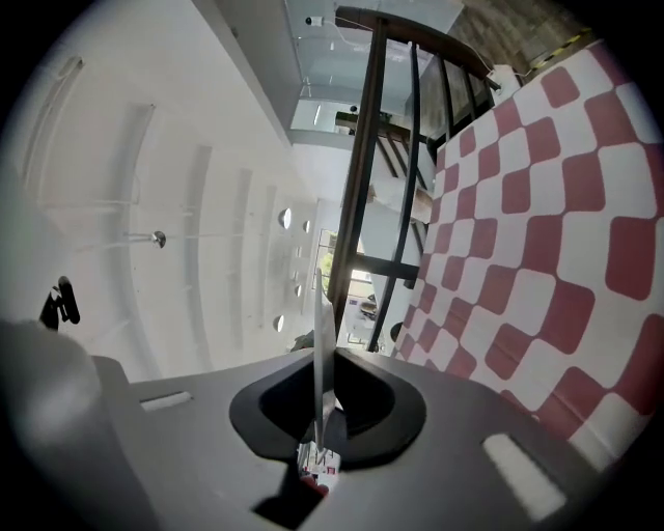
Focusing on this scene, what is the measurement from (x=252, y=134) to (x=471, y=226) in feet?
10.125

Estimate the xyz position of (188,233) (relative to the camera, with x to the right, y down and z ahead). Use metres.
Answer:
(-2.604, -0.602, 2.195)

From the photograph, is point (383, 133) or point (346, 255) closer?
point (346, 255)

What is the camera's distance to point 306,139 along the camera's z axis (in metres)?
2.611

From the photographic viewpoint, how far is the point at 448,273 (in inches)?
13.69

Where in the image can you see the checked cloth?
(540, 228)

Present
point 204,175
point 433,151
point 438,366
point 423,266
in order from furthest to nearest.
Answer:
point 204,175 > point 433,151 > point 423,266 > point 438,366

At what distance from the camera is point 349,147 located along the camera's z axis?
8.675 ft

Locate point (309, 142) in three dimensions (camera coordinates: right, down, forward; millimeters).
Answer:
(-475, -2482, 2625)

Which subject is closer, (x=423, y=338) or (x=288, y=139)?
(x=423, y=338)

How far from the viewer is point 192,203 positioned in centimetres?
213.6

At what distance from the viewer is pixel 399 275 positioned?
1.875ft

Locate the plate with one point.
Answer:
(321, 333)

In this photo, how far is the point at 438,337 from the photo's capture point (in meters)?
0.336

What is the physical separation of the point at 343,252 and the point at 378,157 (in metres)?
2.050

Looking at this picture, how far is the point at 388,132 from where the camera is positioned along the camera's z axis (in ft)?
5.508

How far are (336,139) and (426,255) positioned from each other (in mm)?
3308

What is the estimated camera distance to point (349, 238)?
1.763 ft

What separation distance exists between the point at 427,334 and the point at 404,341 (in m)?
0.130
